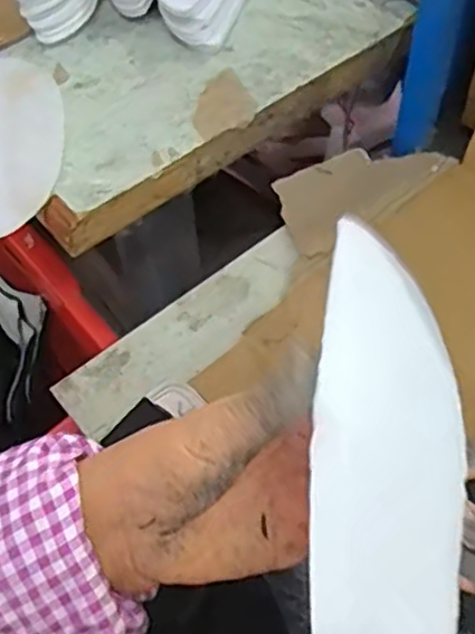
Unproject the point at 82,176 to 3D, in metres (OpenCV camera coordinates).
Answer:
(-0.131, -0.117, 0.600)

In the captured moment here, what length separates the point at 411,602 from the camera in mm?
254

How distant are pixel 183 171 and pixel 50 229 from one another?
12.2cm

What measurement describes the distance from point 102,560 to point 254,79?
48.8 centimetres

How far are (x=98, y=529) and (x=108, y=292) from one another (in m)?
0.76

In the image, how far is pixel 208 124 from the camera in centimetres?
62.4

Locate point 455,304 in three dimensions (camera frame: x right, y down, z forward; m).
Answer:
(0.166, -0.009, 0.560)

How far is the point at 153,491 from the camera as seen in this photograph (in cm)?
27.1

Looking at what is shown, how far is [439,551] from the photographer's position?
271 mm

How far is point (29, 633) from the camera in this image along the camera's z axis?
0.932 ft

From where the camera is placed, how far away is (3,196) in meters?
0.57

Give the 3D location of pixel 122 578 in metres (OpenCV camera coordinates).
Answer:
(-0.048, 0.108, 0.295)

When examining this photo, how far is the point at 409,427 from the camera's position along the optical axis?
284mm

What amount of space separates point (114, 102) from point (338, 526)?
50.0cm

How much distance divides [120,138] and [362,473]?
0.44 metres

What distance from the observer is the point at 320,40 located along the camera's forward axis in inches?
26.95

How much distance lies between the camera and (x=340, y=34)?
691 millimetres
